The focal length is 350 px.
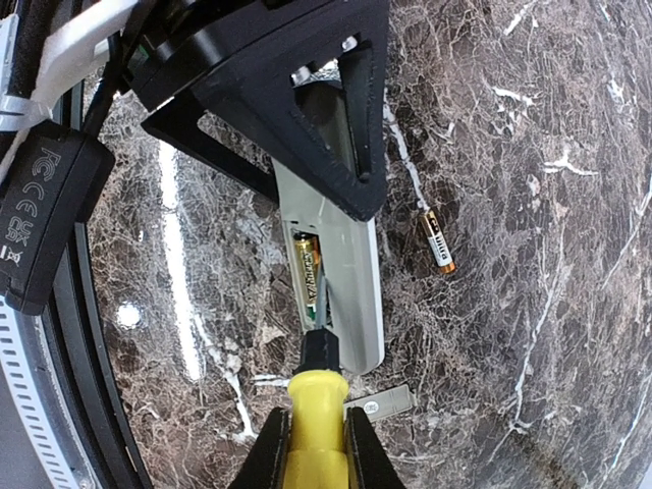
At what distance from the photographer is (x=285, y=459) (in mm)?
69

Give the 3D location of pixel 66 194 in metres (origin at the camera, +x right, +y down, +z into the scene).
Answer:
(-0.063, -0.013, 0.072)

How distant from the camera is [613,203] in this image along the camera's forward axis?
24.0cm

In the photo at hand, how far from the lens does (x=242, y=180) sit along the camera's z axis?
15.1 centimetres

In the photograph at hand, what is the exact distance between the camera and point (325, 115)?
4.57 inches

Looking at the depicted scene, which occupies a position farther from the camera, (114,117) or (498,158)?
(498,158)

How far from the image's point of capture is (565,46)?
218 mm

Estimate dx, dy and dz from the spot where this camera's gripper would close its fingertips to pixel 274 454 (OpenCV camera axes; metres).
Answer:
(-0.010, -0.006, -0.026)

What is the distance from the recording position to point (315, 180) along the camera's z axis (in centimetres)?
10.7

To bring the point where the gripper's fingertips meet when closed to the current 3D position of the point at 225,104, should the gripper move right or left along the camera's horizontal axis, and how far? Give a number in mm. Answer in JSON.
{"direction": "left", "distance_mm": 22}

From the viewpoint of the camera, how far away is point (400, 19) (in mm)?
207

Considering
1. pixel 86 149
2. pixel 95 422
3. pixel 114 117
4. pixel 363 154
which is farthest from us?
pixel 95 422

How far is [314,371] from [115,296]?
7.17 inches

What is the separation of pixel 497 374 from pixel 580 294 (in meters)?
0.105

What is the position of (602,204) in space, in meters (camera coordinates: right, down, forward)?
(0.256, -0.037, 0.238)

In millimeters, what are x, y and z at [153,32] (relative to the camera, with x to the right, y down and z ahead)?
(-42, -55, 72)

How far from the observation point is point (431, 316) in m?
0.235

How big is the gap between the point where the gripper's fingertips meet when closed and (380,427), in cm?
18.2

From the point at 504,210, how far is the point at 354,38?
195 millimetres

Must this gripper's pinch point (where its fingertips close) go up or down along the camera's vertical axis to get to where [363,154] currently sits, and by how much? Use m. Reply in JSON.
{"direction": "up", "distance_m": 0.083}

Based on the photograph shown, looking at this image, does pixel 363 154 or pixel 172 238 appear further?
pixel 172 238

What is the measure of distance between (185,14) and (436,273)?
214mm

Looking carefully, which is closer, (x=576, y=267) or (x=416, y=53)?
(x=416, y=53)

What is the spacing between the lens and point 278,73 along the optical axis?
2.96 inches

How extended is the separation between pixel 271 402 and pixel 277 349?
0.143ft

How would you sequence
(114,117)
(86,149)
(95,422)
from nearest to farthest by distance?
1. (86,149)
2. (114,117)
3. (95,422)

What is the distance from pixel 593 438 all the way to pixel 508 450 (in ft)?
0.474
